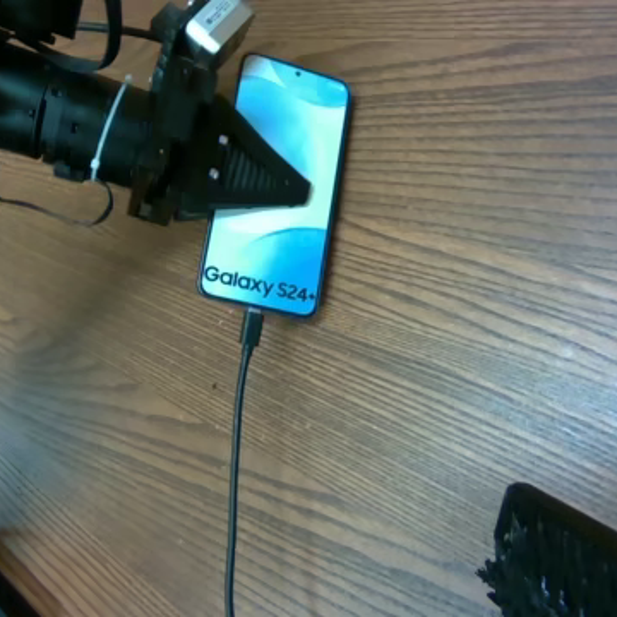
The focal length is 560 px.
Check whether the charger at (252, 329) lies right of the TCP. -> Yes
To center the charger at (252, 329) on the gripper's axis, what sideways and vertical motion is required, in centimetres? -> Right 1.3 centimeters and down 8.8 centimeters
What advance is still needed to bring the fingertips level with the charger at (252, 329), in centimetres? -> ~24.1 centimeters
